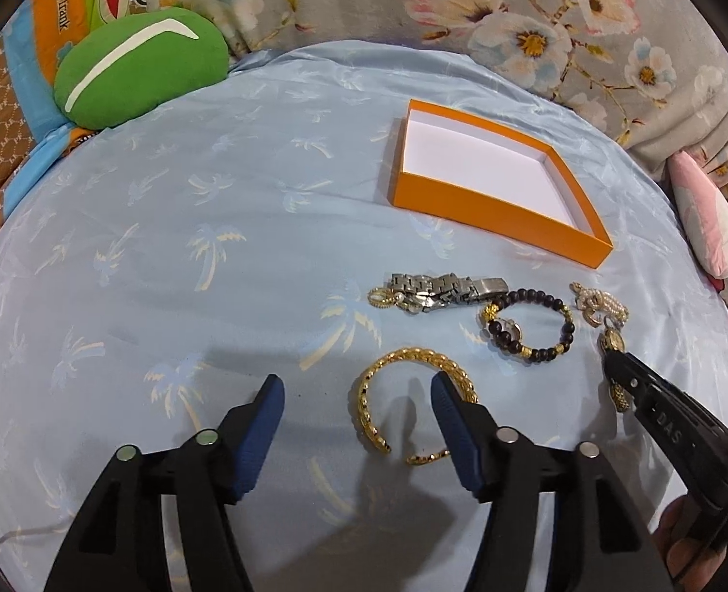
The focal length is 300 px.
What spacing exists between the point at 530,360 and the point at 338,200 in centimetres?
17.2

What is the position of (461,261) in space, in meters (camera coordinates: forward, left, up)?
(0.194, -0.066, 0.023)

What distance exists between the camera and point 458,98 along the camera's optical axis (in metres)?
0.409

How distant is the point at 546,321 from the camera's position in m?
0.172

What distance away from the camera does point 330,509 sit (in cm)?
10.1

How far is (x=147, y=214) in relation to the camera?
188 millimetres

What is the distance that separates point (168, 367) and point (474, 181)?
29.3cm

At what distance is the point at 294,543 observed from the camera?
0.292ft

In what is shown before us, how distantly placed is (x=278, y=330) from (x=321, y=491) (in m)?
0.081

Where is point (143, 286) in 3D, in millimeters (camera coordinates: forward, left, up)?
(150, 138, 6)

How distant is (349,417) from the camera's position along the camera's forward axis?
12.6 centimetres

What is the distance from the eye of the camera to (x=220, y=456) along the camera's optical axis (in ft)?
0.214

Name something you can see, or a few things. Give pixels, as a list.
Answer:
- gold bangle (404, 396)

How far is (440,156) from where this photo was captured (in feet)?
0.929

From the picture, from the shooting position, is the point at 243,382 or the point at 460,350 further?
the point at 460,350

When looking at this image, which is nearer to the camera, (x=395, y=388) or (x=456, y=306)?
(x=395, y=388)

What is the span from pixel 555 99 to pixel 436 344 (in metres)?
0.692

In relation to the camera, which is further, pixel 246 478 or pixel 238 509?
pixel 238 509
